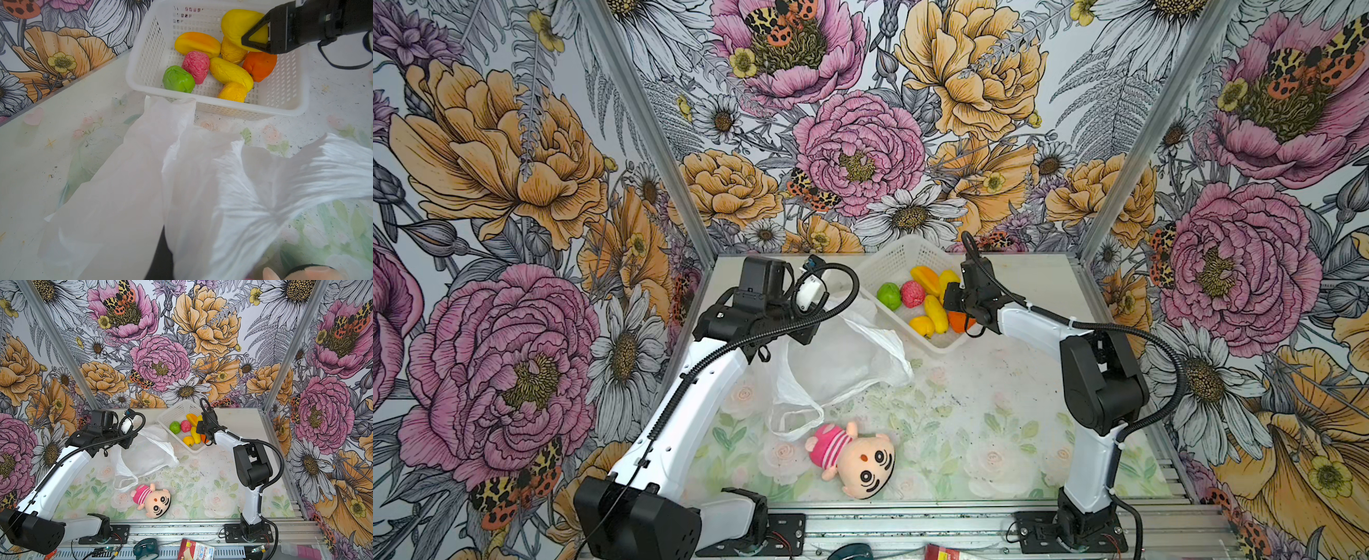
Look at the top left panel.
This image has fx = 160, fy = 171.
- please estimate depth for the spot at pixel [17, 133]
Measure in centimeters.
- 37.6 cm
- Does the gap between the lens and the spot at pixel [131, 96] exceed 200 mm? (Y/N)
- Y
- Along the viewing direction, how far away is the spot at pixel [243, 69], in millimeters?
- 390 mm
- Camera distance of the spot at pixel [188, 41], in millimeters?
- 413 mm
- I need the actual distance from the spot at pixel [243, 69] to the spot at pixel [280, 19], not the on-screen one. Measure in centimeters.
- 13.8 cm
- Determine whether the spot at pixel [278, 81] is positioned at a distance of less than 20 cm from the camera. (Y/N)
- N
